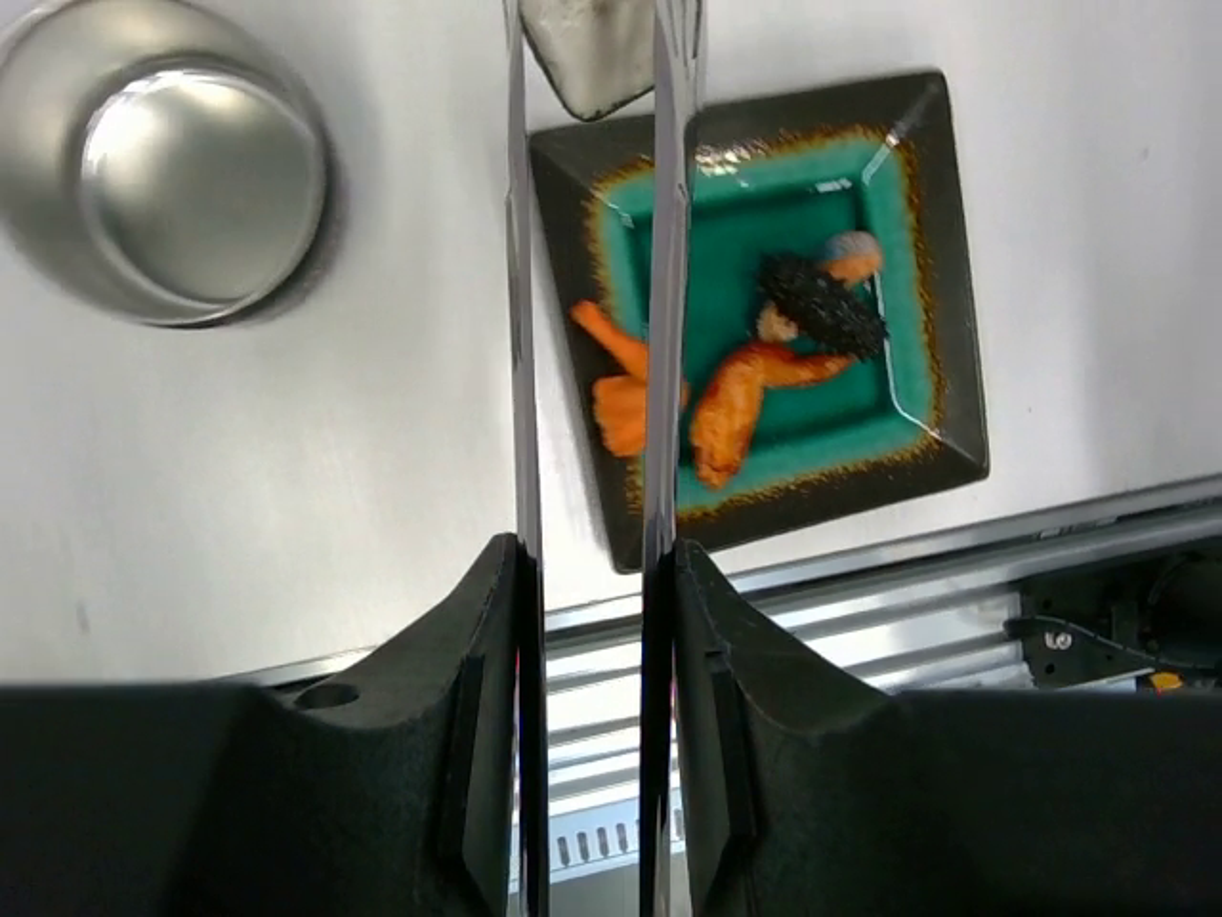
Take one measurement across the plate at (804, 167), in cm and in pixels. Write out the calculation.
True size ≈ 20.2 cm
Edges: (792, 94), (836, 515)
Size in pixels = √((836 - 792)² + (515 - 94)²) = 423 px
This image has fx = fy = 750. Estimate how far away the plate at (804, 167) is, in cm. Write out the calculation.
Distance = focal length · true size / size in pixels = 750 · 20.2 / 423 = 35.8 cm
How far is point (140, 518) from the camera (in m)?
0.343
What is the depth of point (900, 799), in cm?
3.2
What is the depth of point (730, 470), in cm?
35.7
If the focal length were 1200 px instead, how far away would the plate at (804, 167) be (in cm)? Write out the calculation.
Distance = focal length · true size / size in pixels = 1200 · 20.2 / 423 = 57.3 cm
